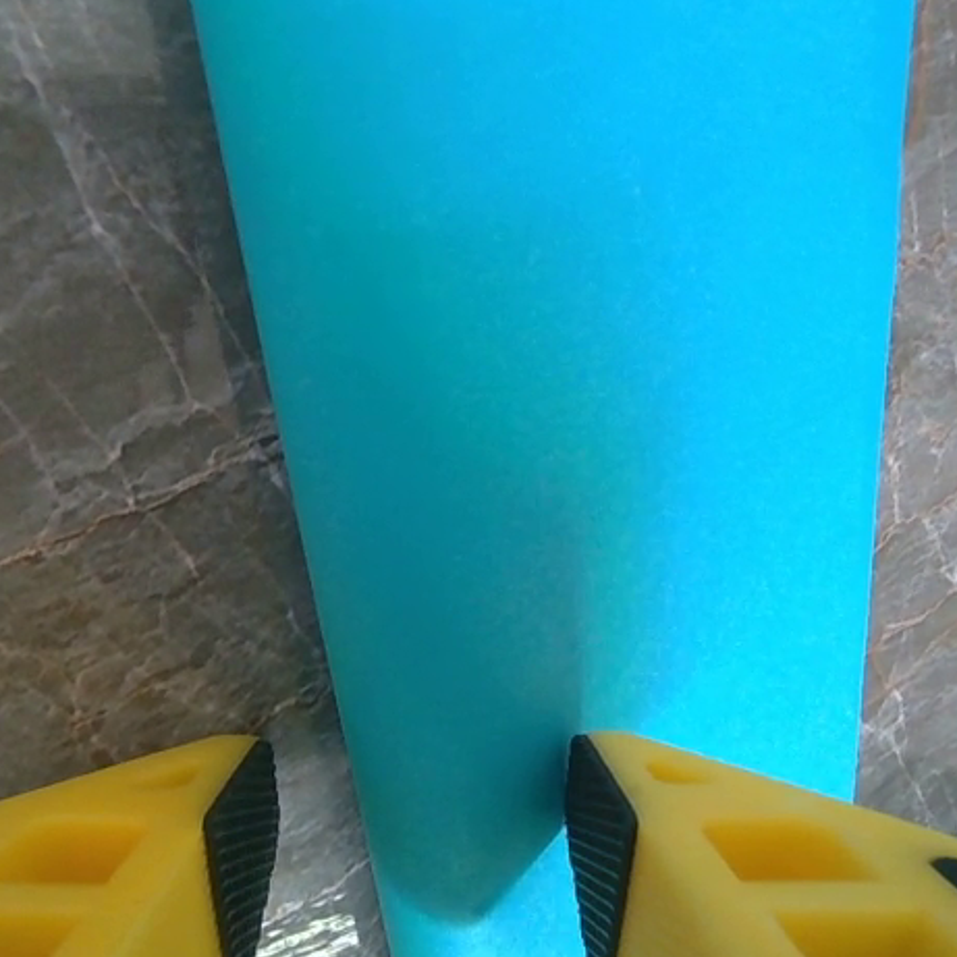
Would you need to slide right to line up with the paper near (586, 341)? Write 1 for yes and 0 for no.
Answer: 1
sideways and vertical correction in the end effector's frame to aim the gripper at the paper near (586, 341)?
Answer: right by 0.018 m / up by 0.046 m
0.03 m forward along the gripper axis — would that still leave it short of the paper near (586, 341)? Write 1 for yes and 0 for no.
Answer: 0
